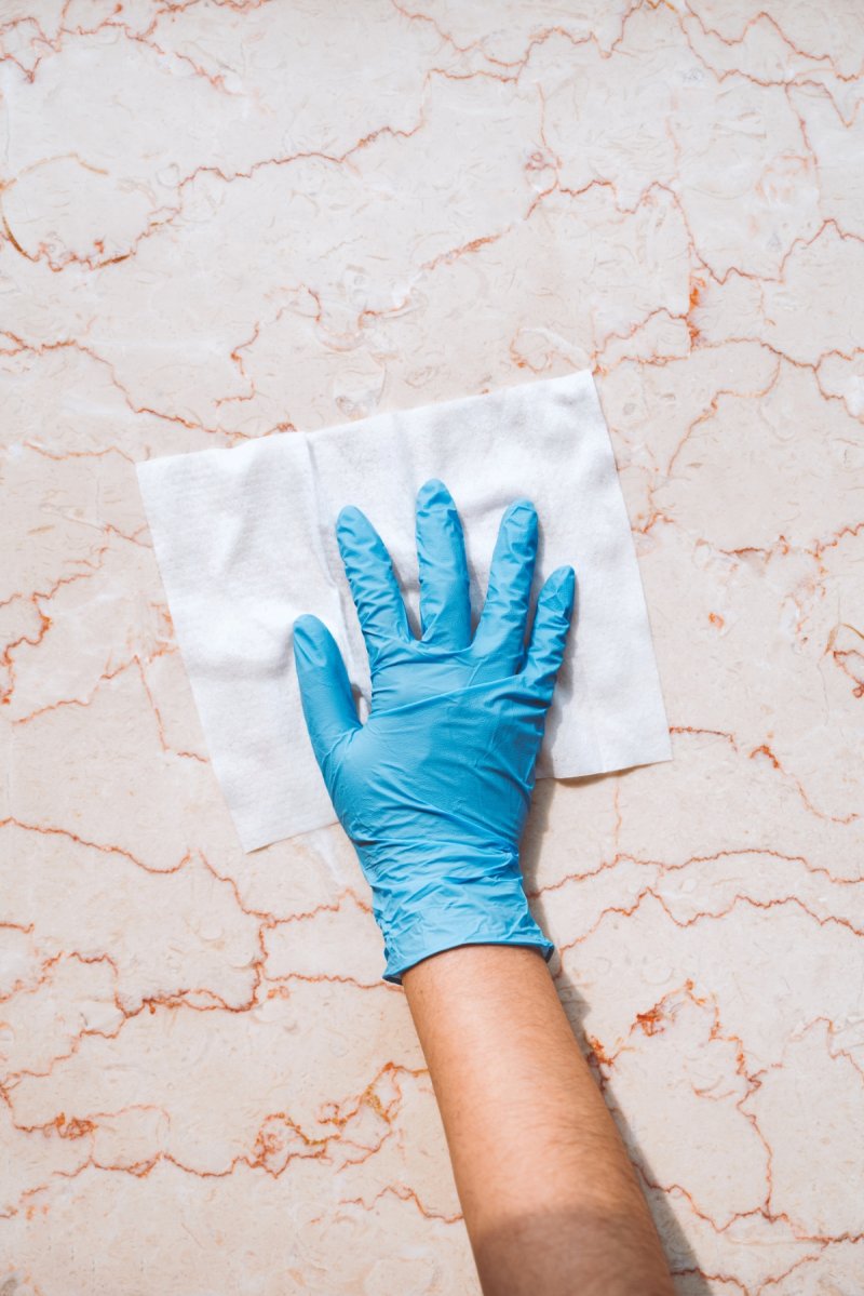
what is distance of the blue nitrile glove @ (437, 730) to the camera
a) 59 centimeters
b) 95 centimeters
a
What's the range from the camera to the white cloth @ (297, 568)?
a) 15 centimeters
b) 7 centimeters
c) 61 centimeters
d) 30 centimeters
c
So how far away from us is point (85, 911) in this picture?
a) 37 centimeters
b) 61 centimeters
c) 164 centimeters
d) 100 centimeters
b
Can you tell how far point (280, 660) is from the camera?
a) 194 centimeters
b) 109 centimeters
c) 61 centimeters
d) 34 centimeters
c
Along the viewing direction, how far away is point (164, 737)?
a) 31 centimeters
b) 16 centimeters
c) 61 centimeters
c
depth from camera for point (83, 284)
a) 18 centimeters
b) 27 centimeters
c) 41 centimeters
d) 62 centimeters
d
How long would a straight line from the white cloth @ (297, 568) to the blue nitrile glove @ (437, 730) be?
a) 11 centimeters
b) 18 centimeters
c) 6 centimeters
a
